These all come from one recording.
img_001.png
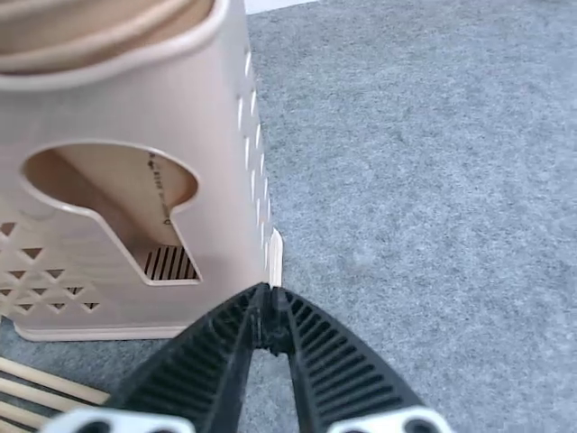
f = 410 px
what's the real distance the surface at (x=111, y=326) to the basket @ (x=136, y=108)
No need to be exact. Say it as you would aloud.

one hundred forty-six millimetres

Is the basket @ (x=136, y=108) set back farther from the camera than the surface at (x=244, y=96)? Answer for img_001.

no

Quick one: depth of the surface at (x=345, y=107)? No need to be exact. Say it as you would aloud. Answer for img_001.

three hundred nineteen millimetres

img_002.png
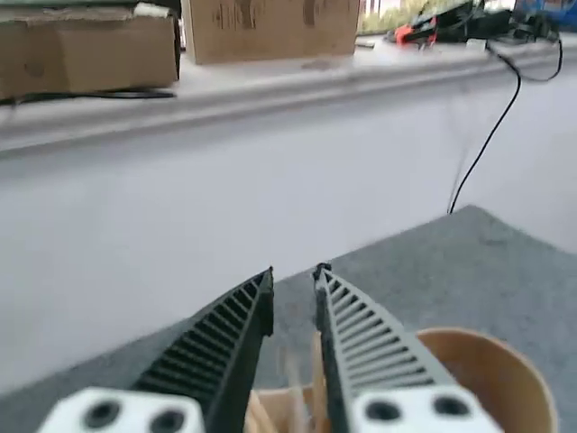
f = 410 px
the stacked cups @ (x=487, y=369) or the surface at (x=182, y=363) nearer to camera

the surface at (x=182, y=363)

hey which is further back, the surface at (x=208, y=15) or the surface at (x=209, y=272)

the surface at (x=209, y=272)

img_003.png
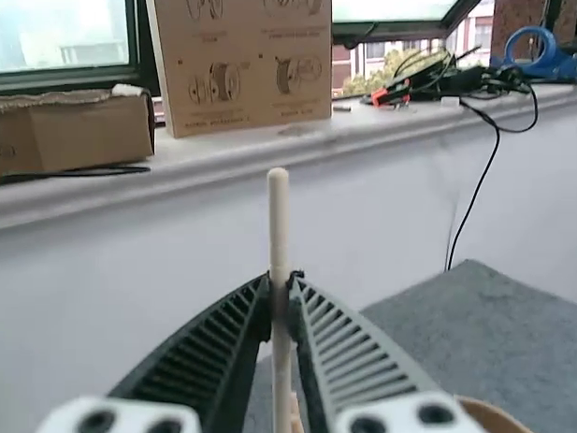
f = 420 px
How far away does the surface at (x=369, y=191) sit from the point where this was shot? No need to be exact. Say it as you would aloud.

five hundred fifty millimetres

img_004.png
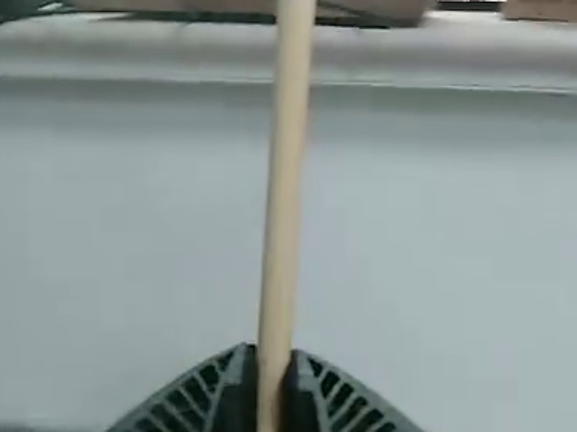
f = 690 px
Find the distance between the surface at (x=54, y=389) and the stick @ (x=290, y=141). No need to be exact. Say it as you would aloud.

three hundred eighty-seven millimetres

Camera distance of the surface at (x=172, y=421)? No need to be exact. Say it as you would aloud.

one hundred six millimetres

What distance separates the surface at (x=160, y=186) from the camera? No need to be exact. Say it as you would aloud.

three hundred ninety-seven millimetres

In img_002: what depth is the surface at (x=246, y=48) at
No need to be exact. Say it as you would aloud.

four hundred ten millimetres

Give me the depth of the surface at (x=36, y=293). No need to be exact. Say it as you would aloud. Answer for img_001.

one hundred seventy-four millimetres

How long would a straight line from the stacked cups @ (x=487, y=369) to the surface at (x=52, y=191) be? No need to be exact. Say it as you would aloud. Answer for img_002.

three hundred forty millimetres

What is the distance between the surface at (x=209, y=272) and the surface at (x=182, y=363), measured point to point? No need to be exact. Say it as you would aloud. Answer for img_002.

three hundred eighty-four millimetres

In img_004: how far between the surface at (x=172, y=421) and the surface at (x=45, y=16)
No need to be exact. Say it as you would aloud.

three hundred three millimetres

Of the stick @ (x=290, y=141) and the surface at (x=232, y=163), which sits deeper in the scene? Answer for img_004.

the surface at (x=232, y=163)

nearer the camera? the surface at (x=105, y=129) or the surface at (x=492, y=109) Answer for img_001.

the surface at (x=105, y=129)

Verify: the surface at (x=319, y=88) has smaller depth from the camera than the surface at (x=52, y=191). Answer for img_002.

no

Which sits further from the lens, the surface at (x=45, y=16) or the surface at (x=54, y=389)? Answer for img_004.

the surface at (x=54, y=389)

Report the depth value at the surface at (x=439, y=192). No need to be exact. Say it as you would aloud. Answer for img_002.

six hundred thirty-eight millimetres

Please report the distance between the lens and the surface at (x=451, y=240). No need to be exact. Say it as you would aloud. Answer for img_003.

six hundred seventy-one millimetres

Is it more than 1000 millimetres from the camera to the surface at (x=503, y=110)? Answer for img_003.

no

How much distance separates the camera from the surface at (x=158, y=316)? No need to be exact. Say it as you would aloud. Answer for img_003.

four hundred twenty-four millimetres

